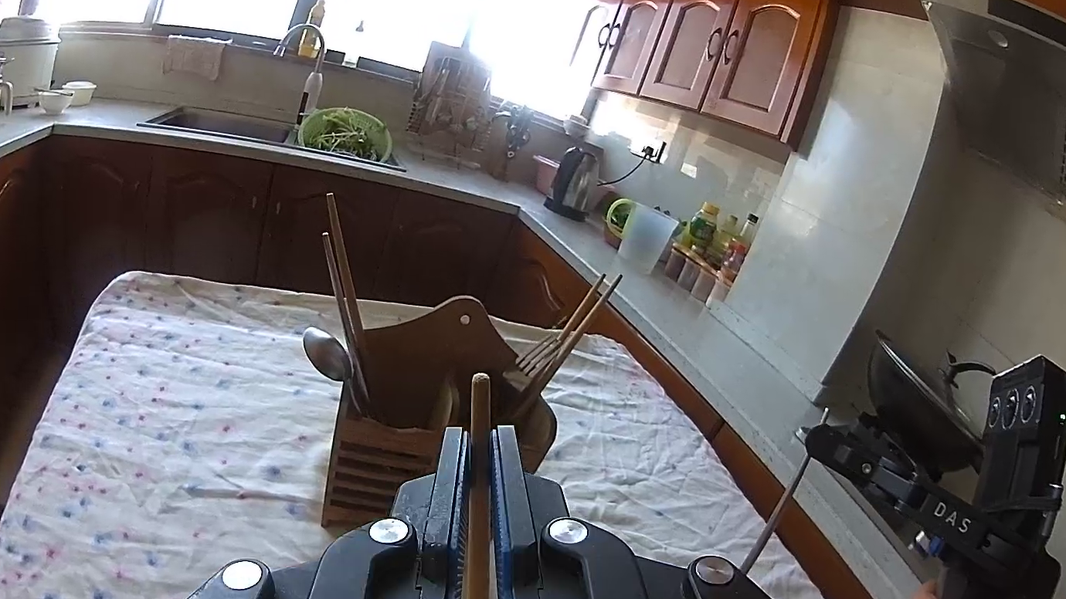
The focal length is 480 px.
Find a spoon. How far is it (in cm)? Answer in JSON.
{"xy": [327, 353], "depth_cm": 26.0}
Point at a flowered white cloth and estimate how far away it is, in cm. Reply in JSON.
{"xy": [150, 431], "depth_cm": 33.7}
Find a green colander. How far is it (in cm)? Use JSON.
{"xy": [344, 130], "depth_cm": 140.2}
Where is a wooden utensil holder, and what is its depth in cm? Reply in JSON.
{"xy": [374, 469], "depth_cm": 31.1}
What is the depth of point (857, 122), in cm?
70.7
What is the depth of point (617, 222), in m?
1.284
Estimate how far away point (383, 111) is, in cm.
163.4
